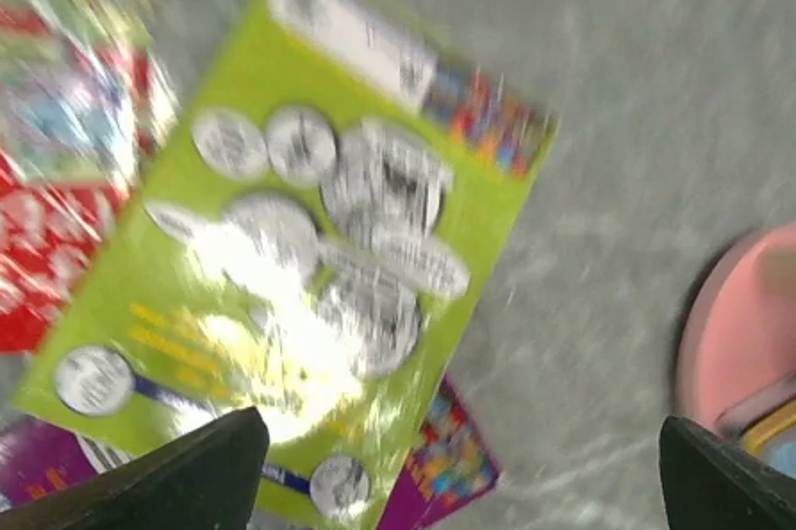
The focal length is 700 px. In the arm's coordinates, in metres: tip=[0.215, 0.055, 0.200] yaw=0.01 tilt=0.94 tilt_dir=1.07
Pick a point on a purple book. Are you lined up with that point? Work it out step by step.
Purple book: at (438, 459)
Going straight down, the gripper lands at: (277, 363)
Gap right in the image ≈ 0.079 m
Gap up in the image ≈ -0.052 m
Image right, in the arm's axes = (cos(yaw), sin(yaw)) = (cos(0.01), sin(0.01)) = (1.000, 0.010)
Image up, in the arm's axes = (-sin(yaw), cos(yaw)) = (-0.010, 1.000)
Move = gap right × image right + gap up × image up = 0.079 × (1.000, 0.010) + (-0.052) × (-0.010, 1.000) = (0.080, -0.051) m
Target = tip + move = (0.215, 0.055) + (0.080, -0.051) = (0.295, 0.004) m
Distance to move = √(0.080² + (-0.051)²) = 0.095 m
Lined up (within 0.02 m)? 0.095 ≥ 0.02, so no
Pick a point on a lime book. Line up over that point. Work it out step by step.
Lime book: at (302, 243)
Going straight down, the gripper lands at: (277, 363)
Gap right in the image ≈ 0.012 m
Gap up in the image ≈ 0.045 m
Image right, in the arm's axes = (cos(yaw), sin(yaw)) = (cos(0.01), sin(0.01)) = (1.000, 0.010)
Image up, in the arm's axes = (-sin(yaw), cos(yaw)) = (-0.010, 1.000)
Move = gap right × image right + gap up × image up = 0.012 × (1.000, 0.010) + 0.045 × (-0.010, 1.000) = (0.012, 0.045) m
Target = tip + move = (0.215, 0.055) + (0.012, 0.045) = (0.227, 0.100) m
Distance to move = √(0.012² + 0.045²) = 0.047 m
Lined up before moving (within 0.02 m)? 0.047 ≥ 0.02, so no
